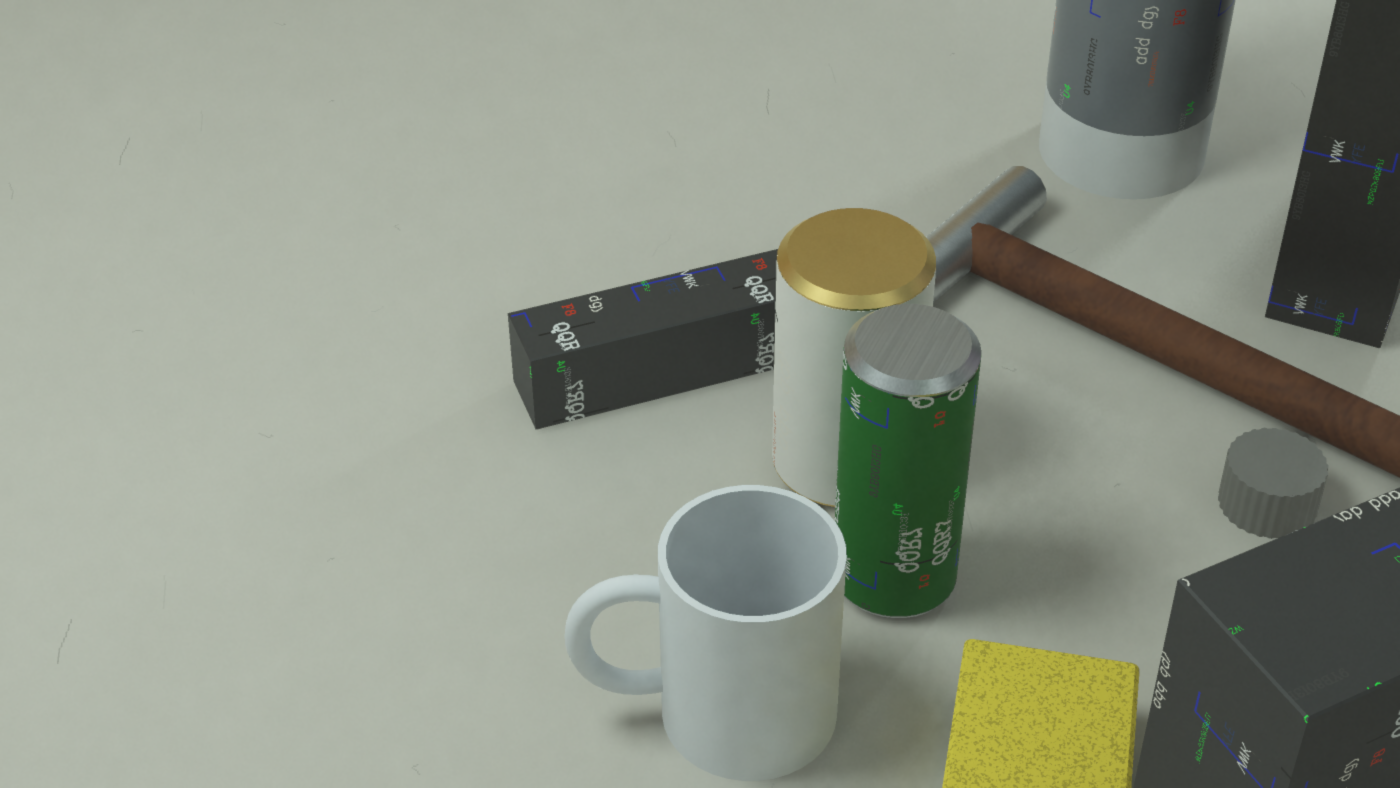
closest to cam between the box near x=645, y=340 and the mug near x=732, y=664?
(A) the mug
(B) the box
A
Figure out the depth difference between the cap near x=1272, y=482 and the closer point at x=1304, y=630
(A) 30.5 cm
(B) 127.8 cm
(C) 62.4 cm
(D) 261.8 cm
A
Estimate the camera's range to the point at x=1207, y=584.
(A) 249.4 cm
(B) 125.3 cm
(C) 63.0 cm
C
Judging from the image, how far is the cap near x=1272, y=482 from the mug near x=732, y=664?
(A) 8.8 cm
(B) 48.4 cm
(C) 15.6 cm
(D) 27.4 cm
D
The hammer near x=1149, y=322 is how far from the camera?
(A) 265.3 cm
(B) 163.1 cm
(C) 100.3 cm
C
